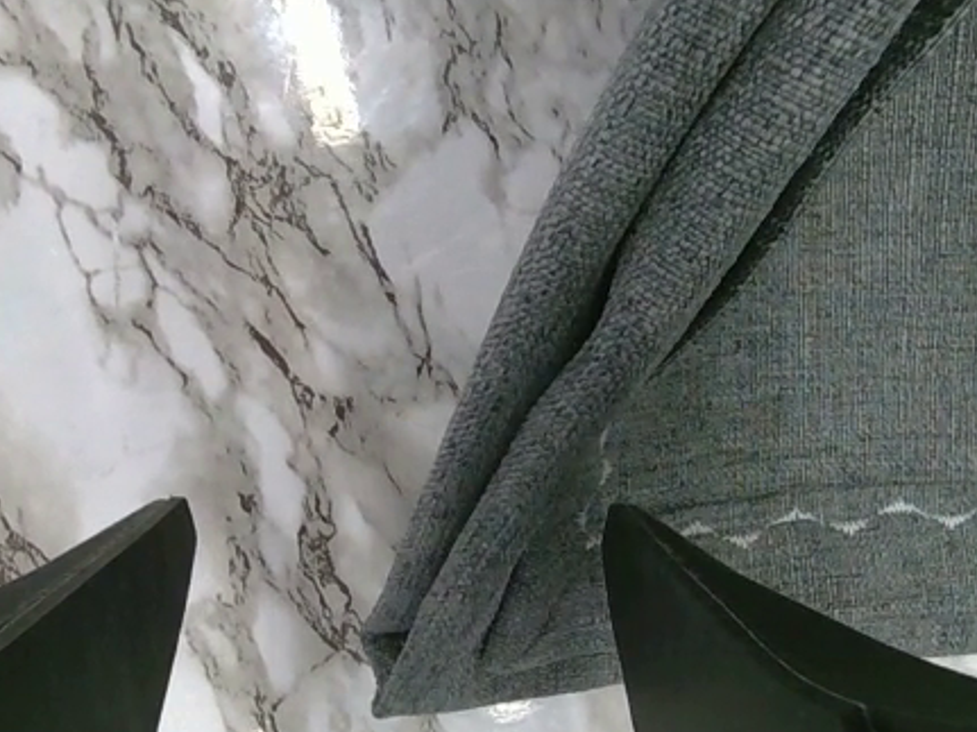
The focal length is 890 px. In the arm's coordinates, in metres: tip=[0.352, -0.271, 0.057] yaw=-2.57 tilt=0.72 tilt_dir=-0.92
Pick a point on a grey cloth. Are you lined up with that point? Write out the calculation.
Grey cloth: at (821, 313)
Where the gripper would land if lowered straight down: (409, 476)
Error right in the picture ≈ 0.081 m
Error up in the picture ≈ 0.034 m
Picture right, in the arm's axes = (cos(yaw), sin(yaw)) = (cos(-2.57), sin(-2.57)) = (-0.841, -0.541)
Picture up, in the arm's axes = (-sin(yaw), cos(yaw)) = (0.541, -0.841)
Move = error right × picture right + error up × picture up = 0.081 × (-0.841, -0.541) + 0.034 × (0.541, -0.841) = (-0.050, -0.072) m
Goal = tip + move = (0.352, -0.271) + (-0.050, -0.072) = (0.302, -0.343) m
Distance to move = √((-0.050)² + (-0.072)²) = 0.088 m
Lined up (within 0.02 m)? 0.088 ≥ 0.02, so no
